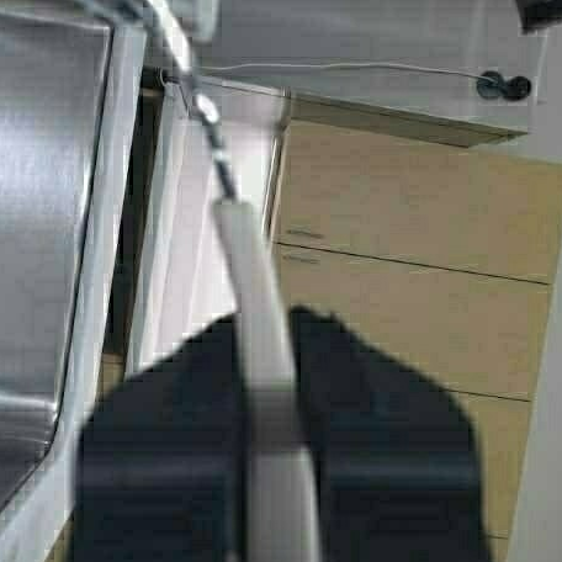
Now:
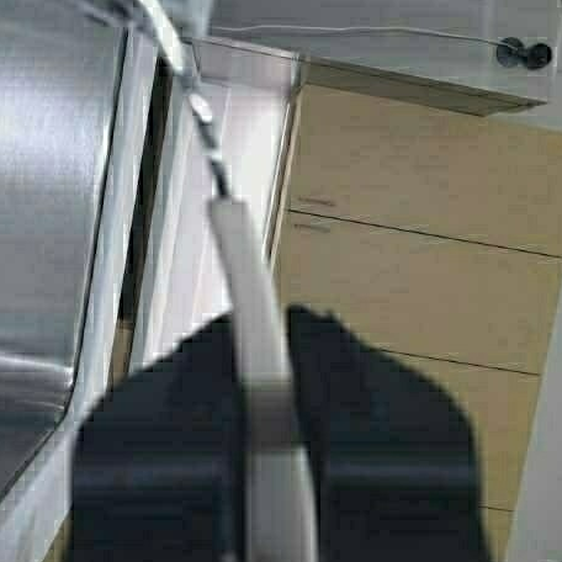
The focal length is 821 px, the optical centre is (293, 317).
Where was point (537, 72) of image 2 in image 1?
[517, 103]
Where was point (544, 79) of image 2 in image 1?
[524, 109]
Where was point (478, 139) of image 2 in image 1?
[464, 170]
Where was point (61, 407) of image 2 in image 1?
[44, 442]
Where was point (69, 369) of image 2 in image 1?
[53, 404]
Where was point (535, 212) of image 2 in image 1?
[522, 241]
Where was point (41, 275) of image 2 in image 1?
[23, 313]
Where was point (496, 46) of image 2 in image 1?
[476, 79]
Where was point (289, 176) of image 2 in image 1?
[277, 207]
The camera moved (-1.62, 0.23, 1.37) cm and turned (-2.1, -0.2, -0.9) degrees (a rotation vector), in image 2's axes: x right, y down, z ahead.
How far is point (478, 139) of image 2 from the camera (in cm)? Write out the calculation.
In image 1: (464, 170)
Lens distortion: small
With the camera's turn undone = (464, 170) rotated by (2.1, 0.2, 0.9) degrees = (471, 141)
Disparity in x = 471 - 478 = -7 px, too small to triangulate
Depth ≈ 229.9 cm
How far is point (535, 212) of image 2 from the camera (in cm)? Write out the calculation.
In image 1: (522, 241)
Lens distortion: small
With the camera's turn undone = (522, 241) rotated by (2.1, 0.2, 0.9) degrees = (527, 214)
Disparity in x = 527 - 535 = -8 px, too small to triangulate
Depth ≈ 235.6 cm
